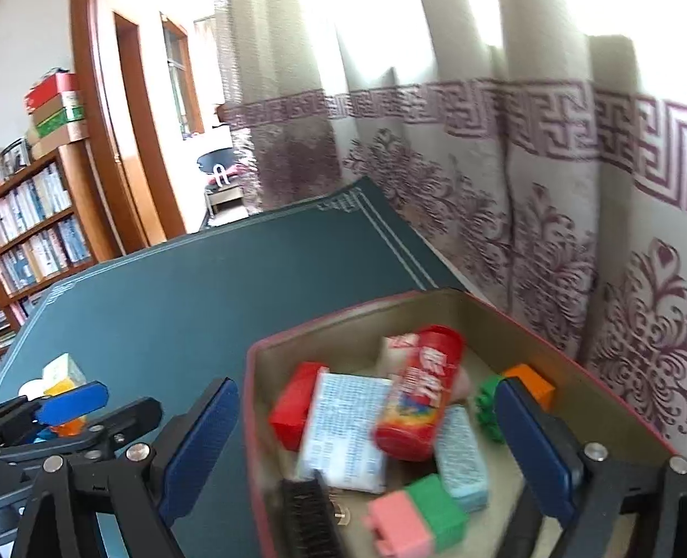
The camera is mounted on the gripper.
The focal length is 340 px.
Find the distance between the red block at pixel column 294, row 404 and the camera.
That's 21.4 cm.
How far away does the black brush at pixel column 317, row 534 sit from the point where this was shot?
Estimated at 12.8 cm.
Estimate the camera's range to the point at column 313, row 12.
Approximately 50.2 cm.
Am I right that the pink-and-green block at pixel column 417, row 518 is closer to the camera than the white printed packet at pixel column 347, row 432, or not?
yes
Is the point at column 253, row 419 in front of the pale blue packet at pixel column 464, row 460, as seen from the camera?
no
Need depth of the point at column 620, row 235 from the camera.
It's 15.4 cm away.
